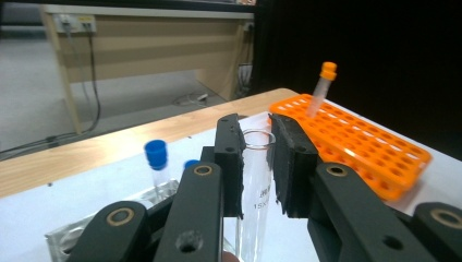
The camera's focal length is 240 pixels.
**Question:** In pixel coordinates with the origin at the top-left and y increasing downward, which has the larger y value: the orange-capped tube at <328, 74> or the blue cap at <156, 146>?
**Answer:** the blue cap

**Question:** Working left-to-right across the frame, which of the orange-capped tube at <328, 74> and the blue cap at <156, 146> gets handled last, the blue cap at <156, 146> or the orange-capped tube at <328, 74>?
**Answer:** the orange-capped tube

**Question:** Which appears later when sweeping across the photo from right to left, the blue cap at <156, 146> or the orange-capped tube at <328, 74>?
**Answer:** the blue cap

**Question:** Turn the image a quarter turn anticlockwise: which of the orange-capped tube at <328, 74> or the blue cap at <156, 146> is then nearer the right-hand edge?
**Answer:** the blue cap

